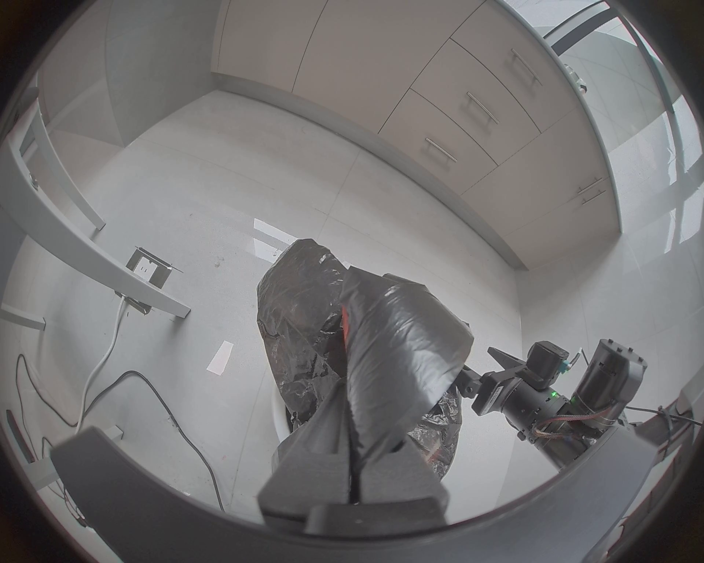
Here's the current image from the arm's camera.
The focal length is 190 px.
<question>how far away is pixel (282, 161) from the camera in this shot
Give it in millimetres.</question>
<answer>about 534 millimetres</answer>
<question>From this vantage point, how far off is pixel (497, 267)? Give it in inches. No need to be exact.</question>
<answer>about 38 inches</answer>
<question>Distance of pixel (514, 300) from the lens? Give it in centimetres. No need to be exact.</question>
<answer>about 96 centimetres</answer>
